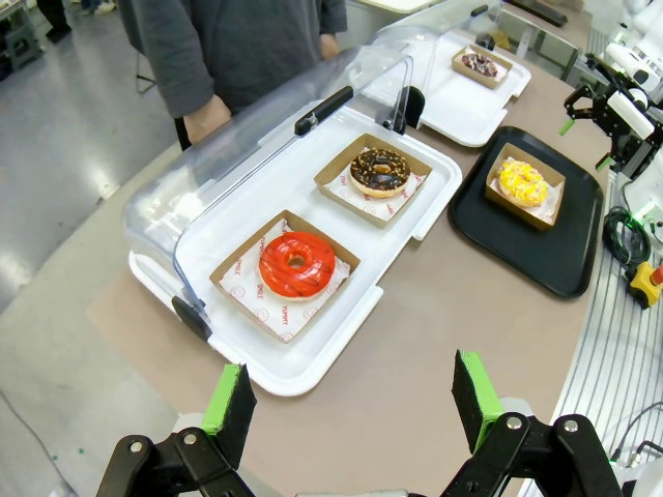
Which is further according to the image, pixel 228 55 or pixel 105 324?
pixel 228 55

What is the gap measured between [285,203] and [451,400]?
0.353 metres

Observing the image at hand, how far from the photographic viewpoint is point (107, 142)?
6.002ft

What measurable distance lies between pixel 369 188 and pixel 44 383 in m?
1.434

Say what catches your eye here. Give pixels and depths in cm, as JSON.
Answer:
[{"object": "brown table", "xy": [414, 343], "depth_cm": 45.6}, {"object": "white tray", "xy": [342, 331], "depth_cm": 43.3}, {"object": "red donut", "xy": [297, 264], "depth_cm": 46.6}, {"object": "chocolate donut", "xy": [380, 171], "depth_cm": 56.3}]

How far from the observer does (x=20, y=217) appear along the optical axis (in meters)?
1.507

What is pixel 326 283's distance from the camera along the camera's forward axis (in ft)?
1.514

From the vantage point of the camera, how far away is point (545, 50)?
2.276 meters

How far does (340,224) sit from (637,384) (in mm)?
702

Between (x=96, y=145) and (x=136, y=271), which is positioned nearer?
(x=136, y=271)

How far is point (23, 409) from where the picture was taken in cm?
102.2

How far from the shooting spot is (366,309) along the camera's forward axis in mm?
448

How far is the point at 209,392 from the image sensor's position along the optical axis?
0.409 meters

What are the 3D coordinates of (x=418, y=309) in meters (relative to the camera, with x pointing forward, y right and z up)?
(0.480, 0.114, -0.072)

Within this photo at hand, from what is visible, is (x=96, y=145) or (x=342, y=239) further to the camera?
(x=96, y=145)

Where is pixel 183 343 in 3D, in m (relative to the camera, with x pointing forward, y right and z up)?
(0.439, -0.185, -0.112)

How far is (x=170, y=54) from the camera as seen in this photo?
477mm

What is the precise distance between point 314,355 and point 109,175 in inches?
70.49
